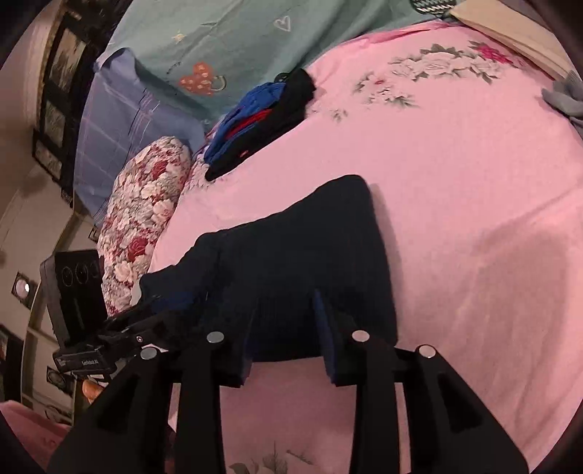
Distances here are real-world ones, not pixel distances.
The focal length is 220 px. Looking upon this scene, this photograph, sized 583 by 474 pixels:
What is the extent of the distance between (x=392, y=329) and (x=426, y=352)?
0.202 ft

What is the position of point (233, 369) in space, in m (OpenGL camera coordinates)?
(-0.018, -0.044, -0.064)

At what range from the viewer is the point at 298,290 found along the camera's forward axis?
154mm

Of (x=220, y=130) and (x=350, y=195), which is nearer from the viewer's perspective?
(x=350, y=195)

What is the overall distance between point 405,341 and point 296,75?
53.0 cm

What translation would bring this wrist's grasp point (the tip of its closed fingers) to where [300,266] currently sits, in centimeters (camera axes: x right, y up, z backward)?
(0.7, 1.5, -3.6)

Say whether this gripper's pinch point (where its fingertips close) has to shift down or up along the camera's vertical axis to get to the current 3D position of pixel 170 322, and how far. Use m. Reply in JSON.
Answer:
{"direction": "down", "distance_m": 0.029}

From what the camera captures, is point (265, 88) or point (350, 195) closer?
point (350, 195)

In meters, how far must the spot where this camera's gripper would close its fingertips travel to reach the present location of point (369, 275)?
0.05

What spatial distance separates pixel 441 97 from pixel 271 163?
299 millimetres

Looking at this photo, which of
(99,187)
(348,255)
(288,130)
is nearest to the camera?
(348,255)

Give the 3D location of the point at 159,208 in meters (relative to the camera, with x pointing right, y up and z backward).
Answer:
(-0.409, 0.092, -0.619)

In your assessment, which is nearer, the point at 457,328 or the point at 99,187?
the point at 457,328

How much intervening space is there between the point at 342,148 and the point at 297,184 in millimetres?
80

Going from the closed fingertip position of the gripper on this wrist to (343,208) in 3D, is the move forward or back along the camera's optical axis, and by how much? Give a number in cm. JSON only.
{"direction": "forward", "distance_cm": 4.6}

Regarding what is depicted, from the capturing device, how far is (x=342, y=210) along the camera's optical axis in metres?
0.17

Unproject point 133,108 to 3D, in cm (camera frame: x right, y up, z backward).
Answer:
(-63.4, 52.9, -63.9)

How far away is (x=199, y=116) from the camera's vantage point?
68.9cm

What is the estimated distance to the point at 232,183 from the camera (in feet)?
1.47

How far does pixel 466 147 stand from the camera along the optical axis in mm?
155

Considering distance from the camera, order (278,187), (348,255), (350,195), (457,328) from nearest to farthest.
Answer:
(457,328) → (348,255) → (350,195) → (278,187)

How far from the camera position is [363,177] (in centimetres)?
22.8

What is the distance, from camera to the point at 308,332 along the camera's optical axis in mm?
140

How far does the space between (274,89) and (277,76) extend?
0.438ft

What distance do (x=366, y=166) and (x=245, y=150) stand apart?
1.008ft

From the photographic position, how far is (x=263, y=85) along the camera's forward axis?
451mm

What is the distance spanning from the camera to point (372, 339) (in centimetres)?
7.3
